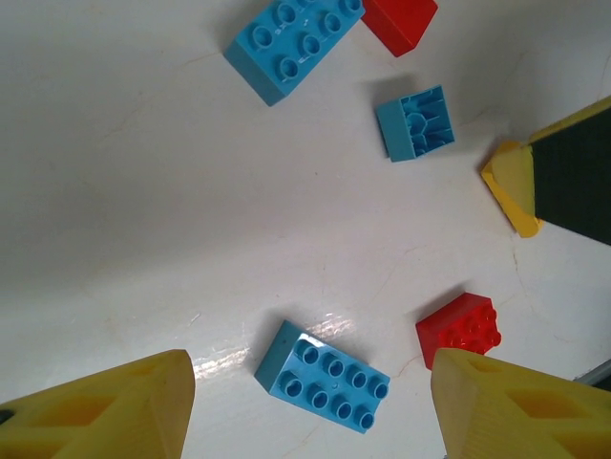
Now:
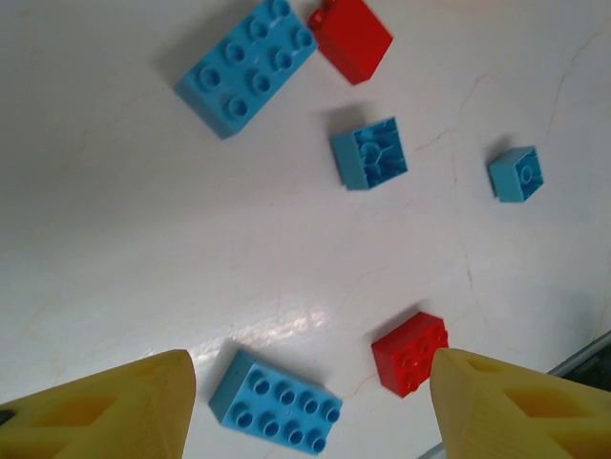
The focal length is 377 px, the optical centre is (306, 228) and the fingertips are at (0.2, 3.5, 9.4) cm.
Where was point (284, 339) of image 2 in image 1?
[329, 312]
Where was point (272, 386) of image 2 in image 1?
[320, 356]
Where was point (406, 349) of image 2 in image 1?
[453, 328]
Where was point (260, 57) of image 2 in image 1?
[309, 20]
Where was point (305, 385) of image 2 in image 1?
[353, 359]
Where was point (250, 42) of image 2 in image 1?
[300, 7]
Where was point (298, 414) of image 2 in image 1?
[346, 388]
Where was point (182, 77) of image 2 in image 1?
[234, 38]
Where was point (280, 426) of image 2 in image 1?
[328, 398]
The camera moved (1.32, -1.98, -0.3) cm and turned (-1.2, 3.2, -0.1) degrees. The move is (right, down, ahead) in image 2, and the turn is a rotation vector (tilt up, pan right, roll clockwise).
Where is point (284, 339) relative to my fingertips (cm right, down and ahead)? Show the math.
Same point in image 1: (329, 312)
Lens distortion: small
Corrected for the turn = (329, 312) rotated by (1.2, -3.2, 0.1) degrees = (308, 304)
Parallax in y = 304 − 339 = -35 px
Pixels from centre = 304 − 228 = 76 px
Depth = (focal length × move down − pixels from centre × move ahead) ÷ parallax = (377 × (-1.98) − 76 × (-0.3)) ÷ (-35) = (-746.46 − (-22.8)) ÷ (-35) = -723.66 ÷ (-35) = 20.7 cm
Right of the camera = (x − centre x) × depth ÷ focal length = (284 − 306) × 20.7 ÷ 377 = -1.2 cm
Down from the camera = (y − centre y) × depth ÷ focal length = (339 − 228) × 20.7 ÷ 377 = 6.1 cm
Offset = (right, down, depth) − fingertips = (-1.2, 6.1, 20.7) − (0.2, 3.5, 9.4) = (-1.4, 2.6, 11.3) cm
Between the fingers? no
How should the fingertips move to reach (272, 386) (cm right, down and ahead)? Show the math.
Same point in image 1: (320, 356)
Lens distortion: small
Corrected for the turn = (320, 356) rotated by (1.2, -3.2, 0.1) degrees = (299, 347)
Parallax in y = 347 − 386 = -39 px
Pixels from centre = 347 − 228 = 119 px
Depth = (focal length × move down − pixels from centre × move ahead) ÷ parallax = (377 × (-1.98) − 119 × (-0.3)) ÷ (-39) = (-746.46 − (-35.7)) ÷ (-39) = -710.76 ÷ (-39) = 18.2 cm
Right of the camera = (x − centre x) × depth ÷ focal length = (272 − 306) × 18.2 ÷ 377 = -1.6 cm
Down from the camera = (y − centre y) × depth ÷ focal length = (386 − 228) × 18.2 ÷ 377 = 7.6 cm
Offset = (right, down, depth) − fingertips = (-1.6, 7.6, 18.2) − (0.2, 3.5, 9.4) = (-1.8, 4.1, 8.8) cm
Between the fingers? no
